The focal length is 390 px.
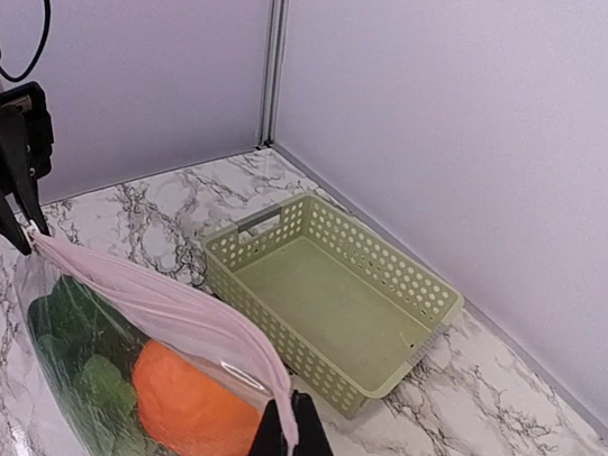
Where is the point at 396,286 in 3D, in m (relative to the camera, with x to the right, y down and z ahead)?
(0.133, 0.085, 0.545)

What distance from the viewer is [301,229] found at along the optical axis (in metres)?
0.630

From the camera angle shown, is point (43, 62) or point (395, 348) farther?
point (43, 62)

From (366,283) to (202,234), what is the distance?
27.5cm

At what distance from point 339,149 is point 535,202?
0.409 metres

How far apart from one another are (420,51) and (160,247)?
51.7 cm

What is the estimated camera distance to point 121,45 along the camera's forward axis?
620mm

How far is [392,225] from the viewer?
709 millimetres

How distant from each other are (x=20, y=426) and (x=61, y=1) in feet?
2.154

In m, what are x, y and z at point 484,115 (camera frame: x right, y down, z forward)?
(0.260, -0.158, 0.496)

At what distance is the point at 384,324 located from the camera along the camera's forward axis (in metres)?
0.526

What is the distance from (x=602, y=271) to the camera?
0.403m

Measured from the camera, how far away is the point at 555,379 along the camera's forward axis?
0.470 metres

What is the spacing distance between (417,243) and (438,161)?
0.157m

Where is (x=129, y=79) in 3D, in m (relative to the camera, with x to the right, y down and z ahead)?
(-0.339, -0.292, 0.668)

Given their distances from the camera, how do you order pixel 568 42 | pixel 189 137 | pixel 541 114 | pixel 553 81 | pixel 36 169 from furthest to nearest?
pixel 189 137 > pixel 541 114 > pixel 553 81 > pixel 568 42 > pixel 36 169

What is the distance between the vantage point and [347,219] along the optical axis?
56.7 cm

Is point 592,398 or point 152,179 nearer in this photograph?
point 592,398

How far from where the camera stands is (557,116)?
1.338 feet

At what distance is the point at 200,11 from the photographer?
0.680 m

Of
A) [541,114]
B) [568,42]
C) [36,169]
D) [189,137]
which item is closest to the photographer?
[36,169]

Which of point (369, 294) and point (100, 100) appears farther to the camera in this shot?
point (100, 100)

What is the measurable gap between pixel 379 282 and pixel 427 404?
0.196 meters
